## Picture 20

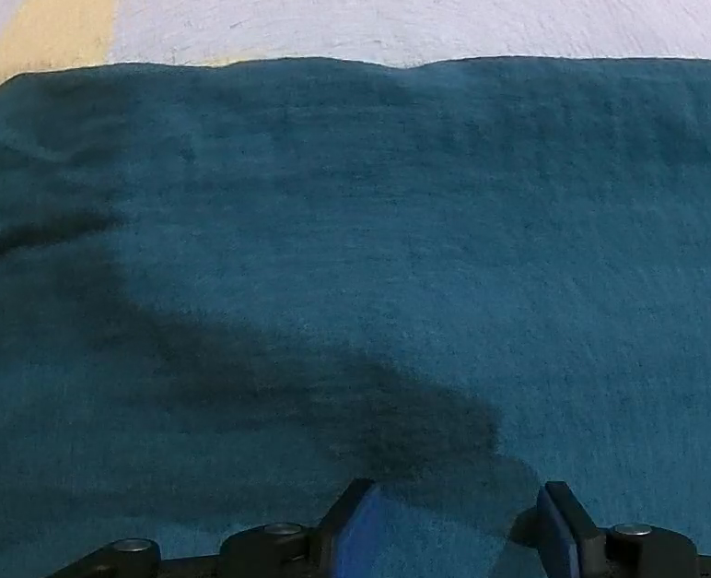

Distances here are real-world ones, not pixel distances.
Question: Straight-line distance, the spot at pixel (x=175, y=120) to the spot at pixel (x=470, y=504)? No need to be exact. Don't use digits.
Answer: Twelve centimetres.

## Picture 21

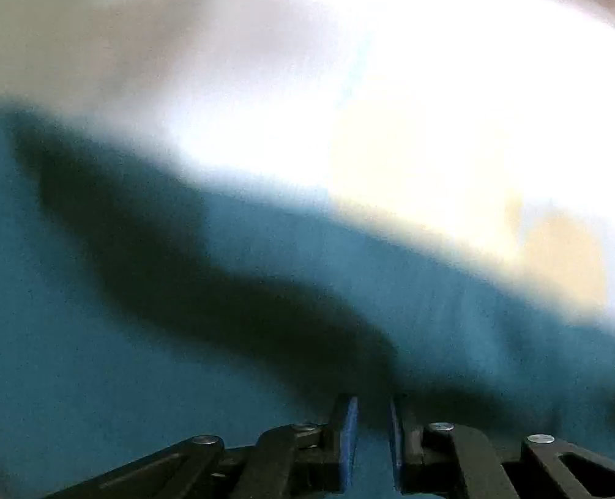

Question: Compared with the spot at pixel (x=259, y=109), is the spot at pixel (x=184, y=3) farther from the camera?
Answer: Yep.

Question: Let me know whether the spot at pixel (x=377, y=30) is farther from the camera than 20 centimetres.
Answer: Yep.

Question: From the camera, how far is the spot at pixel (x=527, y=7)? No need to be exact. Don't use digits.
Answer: Forty-four centimetres.

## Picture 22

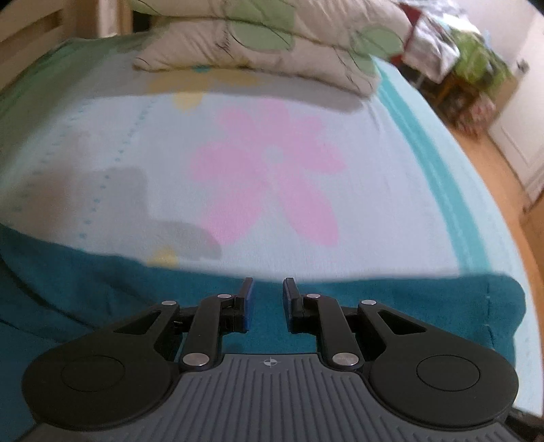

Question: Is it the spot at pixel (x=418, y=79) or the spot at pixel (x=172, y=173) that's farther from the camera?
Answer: The spot at pixel (x=418, y=79).

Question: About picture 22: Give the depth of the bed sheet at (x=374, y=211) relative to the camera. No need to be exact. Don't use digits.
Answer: Thirty-two centimetres.

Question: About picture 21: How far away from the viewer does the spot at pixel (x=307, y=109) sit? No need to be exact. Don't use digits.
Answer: Twenty-nine centimetres.

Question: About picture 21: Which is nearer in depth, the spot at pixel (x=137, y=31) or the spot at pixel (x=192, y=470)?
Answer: The spot at pixel (x=192, y=470).

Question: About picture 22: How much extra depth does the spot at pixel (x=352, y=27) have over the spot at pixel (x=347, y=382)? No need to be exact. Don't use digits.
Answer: Thirty-three centimetres.

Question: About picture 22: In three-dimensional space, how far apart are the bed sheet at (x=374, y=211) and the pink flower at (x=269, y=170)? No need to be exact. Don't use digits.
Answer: Fifteen centimetres.

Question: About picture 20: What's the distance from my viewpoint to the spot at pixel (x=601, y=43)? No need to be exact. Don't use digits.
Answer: Twenty centimetres.

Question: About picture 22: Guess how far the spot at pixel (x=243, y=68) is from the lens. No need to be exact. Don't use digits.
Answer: Fifty centimetres.

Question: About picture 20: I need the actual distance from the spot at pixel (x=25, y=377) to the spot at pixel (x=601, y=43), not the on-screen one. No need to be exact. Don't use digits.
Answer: Nineteen centimetres.

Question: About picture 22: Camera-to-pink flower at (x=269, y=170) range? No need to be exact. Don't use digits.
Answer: Thirty-three centimetres.

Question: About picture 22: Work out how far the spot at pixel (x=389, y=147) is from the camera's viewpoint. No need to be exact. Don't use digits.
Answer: Forty-two centimetres.

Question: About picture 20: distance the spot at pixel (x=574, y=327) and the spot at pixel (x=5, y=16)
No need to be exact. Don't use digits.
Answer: Twenty centimetres.

